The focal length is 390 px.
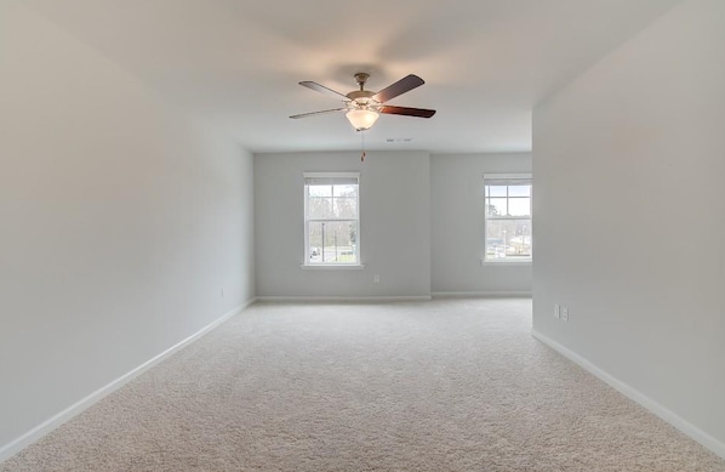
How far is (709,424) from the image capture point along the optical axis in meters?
2.07

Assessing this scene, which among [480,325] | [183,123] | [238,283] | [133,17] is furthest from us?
[238,283]

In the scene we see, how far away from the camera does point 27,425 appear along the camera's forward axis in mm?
2118

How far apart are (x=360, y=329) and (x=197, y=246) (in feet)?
6.71

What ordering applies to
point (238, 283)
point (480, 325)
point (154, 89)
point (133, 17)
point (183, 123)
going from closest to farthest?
1. point (133, 17)
2. point (154, 89)
3. point (183, 123)
4. point (480, 325)
5. point (238, 283)

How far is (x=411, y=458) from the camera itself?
6.47ft

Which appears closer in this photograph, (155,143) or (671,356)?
(671,356)

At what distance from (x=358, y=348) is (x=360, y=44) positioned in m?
2.65

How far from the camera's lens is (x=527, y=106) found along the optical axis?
3.96m

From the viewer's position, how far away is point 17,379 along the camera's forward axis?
207 cm

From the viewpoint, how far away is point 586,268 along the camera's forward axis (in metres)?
3.19

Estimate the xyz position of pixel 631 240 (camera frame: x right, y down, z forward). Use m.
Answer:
(1.82, 0.03, 2.65)

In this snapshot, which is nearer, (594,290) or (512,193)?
(594,290)

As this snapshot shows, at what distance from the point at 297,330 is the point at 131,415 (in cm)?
215

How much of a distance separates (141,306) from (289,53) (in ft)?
7.60

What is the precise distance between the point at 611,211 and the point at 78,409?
12.7ft

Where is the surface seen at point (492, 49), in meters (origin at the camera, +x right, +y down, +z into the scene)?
(0.89, -1.28, 2.68)

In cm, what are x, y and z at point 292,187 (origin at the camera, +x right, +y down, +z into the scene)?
(-112, -78, 623)

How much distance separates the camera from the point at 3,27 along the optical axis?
197 centimetres

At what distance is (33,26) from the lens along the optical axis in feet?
7.04

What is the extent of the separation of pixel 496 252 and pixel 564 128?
11.0 ft

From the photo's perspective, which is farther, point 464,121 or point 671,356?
point 464,121

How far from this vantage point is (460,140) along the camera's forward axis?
5.53 metres
